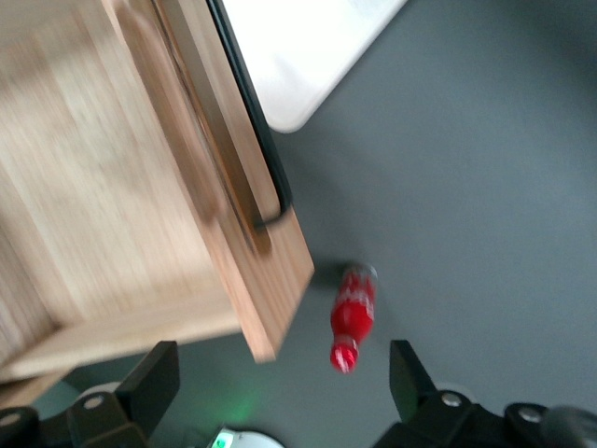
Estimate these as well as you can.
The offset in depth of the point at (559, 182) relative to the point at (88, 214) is 0.10 meters.
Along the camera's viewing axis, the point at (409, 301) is 0.54 meters out.
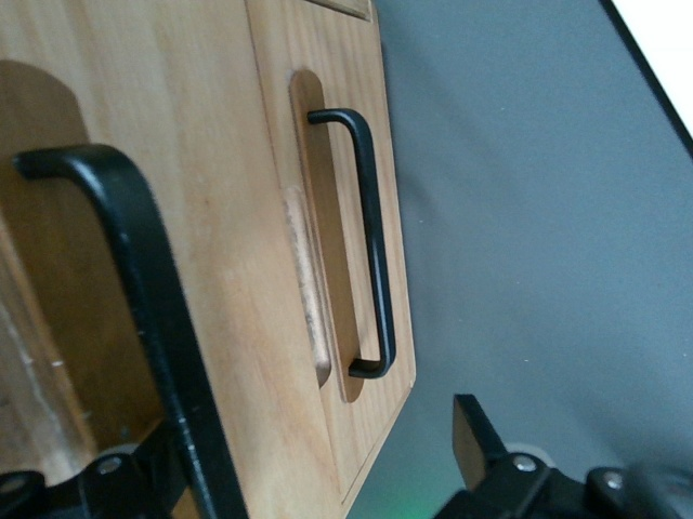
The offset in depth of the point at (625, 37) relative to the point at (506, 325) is -0.11 meters.
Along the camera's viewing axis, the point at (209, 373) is 0.17 meters out.
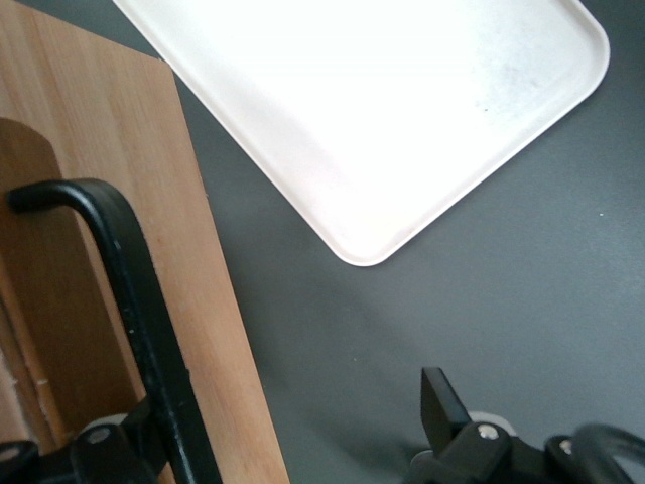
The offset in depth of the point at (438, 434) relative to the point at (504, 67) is -0.19 meters.
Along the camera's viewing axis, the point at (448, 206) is 0.34 meters out.
